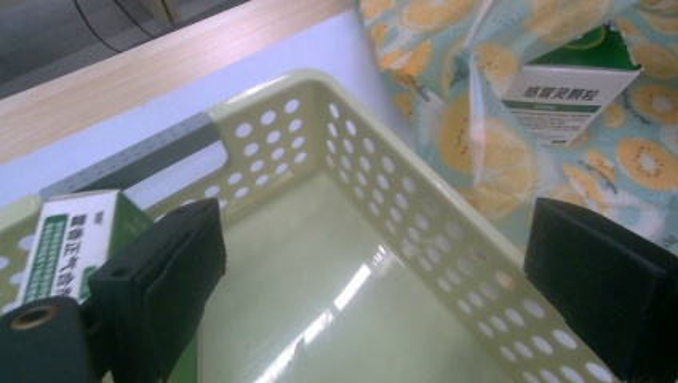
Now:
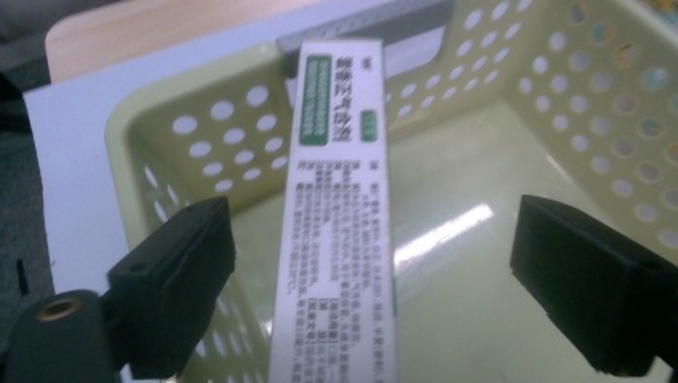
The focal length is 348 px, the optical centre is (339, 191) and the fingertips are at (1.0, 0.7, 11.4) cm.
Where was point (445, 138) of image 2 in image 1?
[271, 216]
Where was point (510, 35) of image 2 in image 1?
[296, 128]
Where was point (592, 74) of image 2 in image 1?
[358, 156]
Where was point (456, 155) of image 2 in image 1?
[280, 231]
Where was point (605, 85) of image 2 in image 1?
[367, 165]
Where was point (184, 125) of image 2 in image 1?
out of view
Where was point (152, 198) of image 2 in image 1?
out of view
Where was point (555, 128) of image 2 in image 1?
[357, 196]
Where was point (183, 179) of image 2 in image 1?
out of view
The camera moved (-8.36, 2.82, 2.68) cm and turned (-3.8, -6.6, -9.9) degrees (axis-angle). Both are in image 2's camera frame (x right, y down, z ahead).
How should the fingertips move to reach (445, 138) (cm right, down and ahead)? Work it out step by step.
Match in image 1: (271, 216)
Lens distortion: small
With the camera's turn undone = (271, 216) rotated by (3.8, 6.6, 9.9) degrees = (311, 184)
Disparity in x = 311 − 445 = -134 px
Pixels from centre = 311 − 339 = -28 px
Depth = (focal length × move right − pixels from centre × move ahead) ÷ disparity = (348 × (-8.36) − (-28) × 2.68) ÷ (-134) = (-2909.28 − (-75.04)) ÷ (-134) = -2834.24 ÷ (-134) = 21.2 cm
Right of the camera = (x − centre x) × depth ÷ focal length = (445 − 339) × 21.2 ÷ 348 = 6.5 cm
Down from the camera = (y − centre y) × depth ÷ focal length = (138 − 191) × 21.2 ÷ 348 = -3.2 cm
Offset = (right, down, depth) − fingertips = (6.5, -3.2, 21.2) − (1.0, 0.7, 11.4) = (5.5, -3.9, 9.8) cm
Between the fingers? no
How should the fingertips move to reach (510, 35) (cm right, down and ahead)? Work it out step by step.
Match in image 1: (296, 128)
Lens distortion: small
With the camera's turn undone = (296, 128) rotated by (3.8, 6.6, 9.9) degrees = (349, 101)
Disparity in x = 349 − 510 = -161 px
Pixels from centre = 349 − 339 = 10 px
Depth = (focal length × move right − pixels from centre × move ahead) ÷ disparity = (348 × (-8.36) − 10 × 2.68) ÷ (-161) = (-2909.28 − 26.8) ÷ (-161) = -2936.08 ÷ (-161) = 18.2 cm
Right of the camera = (x − centre x) × depth ÷ focal length = (510 − 339) × 18.2 ÷ 348 = 8.9 cm
Down from the camera = (y − centre y) × depth ÷ focal length = (35 − 191) × 18.2 ÷ 348 = -8.2 cm
Offset = (right, down, depth) − fingertips = (8.9, -8.2, 18.2) − (1.0, 0.7, 11.4) = (7.9, -8.9, 6.8) cm
Between the fingers? no
